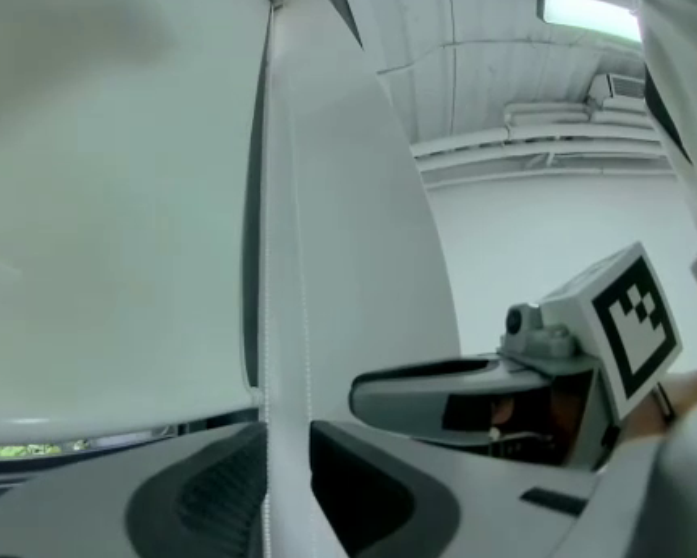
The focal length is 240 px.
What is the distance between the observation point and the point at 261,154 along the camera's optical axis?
386mm

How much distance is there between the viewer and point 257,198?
13.70 inches

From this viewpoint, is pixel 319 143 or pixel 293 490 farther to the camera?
pixel 319 143

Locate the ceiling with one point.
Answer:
(489, 57)

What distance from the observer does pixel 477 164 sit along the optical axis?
1835mm

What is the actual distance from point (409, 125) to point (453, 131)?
34.7cm

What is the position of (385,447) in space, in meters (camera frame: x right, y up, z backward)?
(0.016, -0.061, -0.079)

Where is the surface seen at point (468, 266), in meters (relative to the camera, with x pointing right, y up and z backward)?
(0.870, 0.102, -1.780)

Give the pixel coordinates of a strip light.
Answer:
[589,12]

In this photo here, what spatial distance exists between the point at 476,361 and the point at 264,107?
558 millimetres

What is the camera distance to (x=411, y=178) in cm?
30.4

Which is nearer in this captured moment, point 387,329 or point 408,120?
point 387,329

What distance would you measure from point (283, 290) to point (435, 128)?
199.4 cm

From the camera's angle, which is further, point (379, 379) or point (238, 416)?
point (238, 416)

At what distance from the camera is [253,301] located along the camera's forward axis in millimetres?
287

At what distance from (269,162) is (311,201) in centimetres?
12.7

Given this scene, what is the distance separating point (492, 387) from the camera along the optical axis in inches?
4.37

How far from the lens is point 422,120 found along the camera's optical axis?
168.7 cm

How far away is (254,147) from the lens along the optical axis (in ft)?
1.212
